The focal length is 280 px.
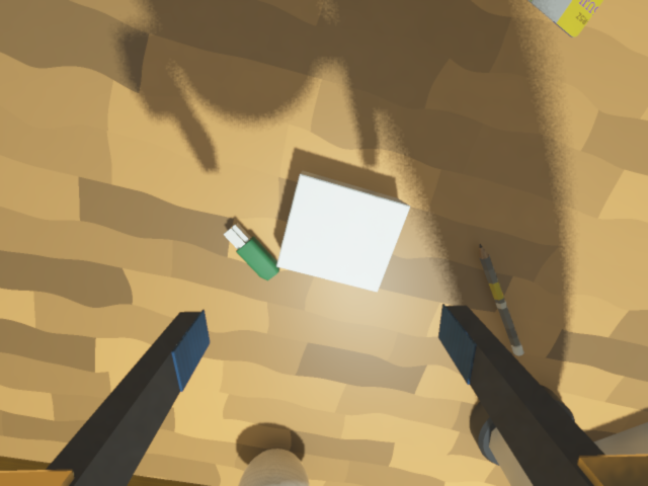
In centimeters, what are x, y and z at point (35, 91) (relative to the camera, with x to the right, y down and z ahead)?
(-18.7, -9.8, 18.5)

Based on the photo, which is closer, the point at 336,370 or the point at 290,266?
the point at 290,266

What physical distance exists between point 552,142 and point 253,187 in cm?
21.4

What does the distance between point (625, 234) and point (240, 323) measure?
31.8 cm

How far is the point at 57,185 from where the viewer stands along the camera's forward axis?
0.668ft

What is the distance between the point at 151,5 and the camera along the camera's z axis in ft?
0.562

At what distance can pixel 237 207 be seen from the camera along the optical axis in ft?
0.692

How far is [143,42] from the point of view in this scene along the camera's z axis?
17.7 centimetres

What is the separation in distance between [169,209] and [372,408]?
254 mm

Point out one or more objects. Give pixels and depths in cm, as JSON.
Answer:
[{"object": "box", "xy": [341, 232], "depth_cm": 18.8}, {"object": "pencil", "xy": [500, 301], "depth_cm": 23.2}, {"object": "plug", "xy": [252, 252], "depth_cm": 20.9}]

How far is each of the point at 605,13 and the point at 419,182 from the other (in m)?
0.148

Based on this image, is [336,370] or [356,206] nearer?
[356,206]

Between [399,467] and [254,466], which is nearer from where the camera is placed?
[254,466]

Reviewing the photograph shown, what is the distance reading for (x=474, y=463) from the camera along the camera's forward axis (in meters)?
0.303

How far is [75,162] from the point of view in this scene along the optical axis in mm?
199

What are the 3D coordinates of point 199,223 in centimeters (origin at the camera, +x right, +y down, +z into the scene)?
(-9.3, -1.5, 21.4)

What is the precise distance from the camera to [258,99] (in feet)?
0.619

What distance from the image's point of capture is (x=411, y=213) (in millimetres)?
215
